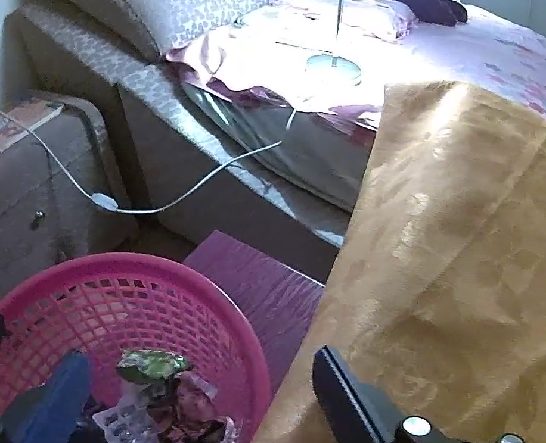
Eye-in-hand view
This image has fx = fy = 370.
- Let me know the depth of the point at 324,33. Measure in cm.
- approx. 81.3 centimeters
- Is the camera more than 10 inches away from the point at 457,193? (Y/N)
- N
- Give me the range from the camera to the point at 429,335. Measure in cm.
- approx. 12.8 centimeters
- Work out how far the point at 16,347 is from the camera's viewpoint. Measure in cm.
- approx. 20.3 centimeters
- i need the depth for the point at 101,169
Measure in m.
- approx. 0.761 meters
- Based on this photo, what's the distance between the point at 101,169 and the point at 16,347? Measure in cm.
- approx. 63.0 centimeters
